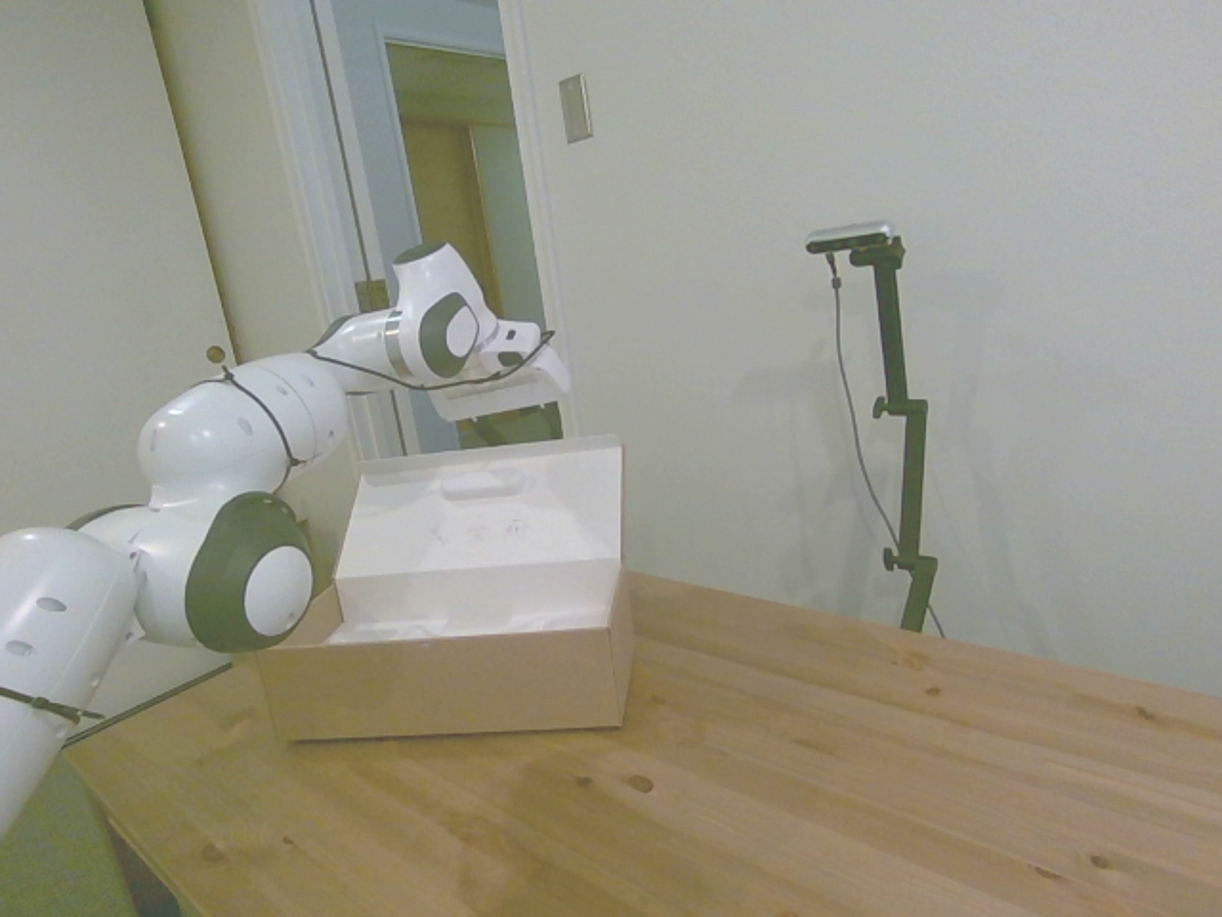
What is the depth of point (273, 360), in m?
0.67
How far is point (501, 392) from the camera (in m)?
1.02
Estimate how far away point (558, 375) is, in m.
0.99
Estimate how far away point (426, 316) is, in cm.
84.6
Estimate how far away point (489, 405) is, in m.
1.04
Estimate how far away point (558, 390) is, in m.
1.01
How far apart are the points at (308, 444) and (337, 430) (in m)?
0.03
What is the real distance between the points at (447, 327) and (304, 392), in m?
0.23
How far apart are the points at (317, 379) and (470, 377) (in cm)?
31.5
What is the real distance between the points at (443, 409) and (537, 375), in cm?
15.7
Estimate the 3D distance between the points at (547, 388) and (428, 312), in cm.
21.2
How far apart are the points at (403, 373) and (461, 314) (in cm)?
9.5
